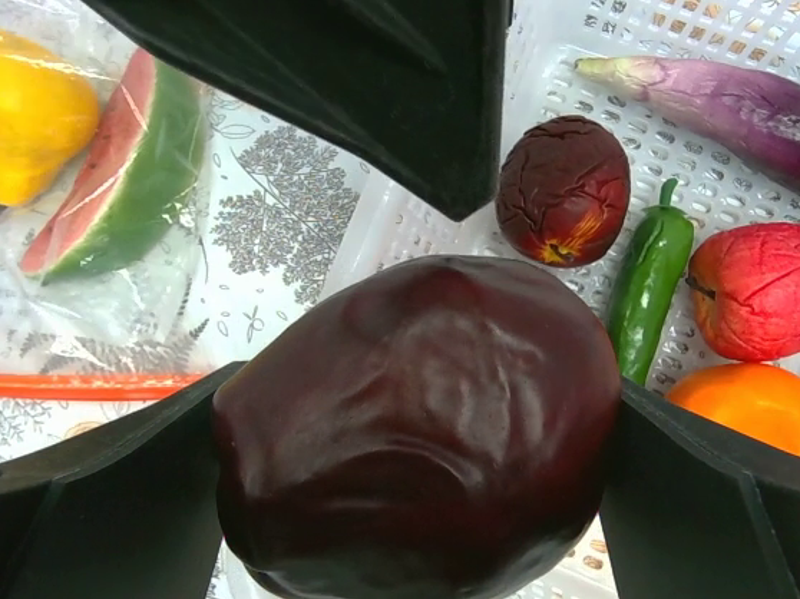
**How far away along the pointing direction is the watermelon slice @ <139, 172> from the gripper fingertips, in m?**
0.16 m

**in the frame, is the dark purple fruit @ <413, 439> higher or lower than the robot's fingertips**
lower

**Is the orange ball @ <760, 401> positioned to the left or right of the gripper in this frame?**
right

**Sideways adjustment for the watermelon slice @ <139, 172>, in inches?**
6 in to the left

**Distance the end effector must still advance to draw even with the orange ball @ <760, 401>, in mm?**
43 mm

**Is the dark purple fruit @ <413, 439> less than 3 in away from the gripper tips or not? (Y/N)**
Y

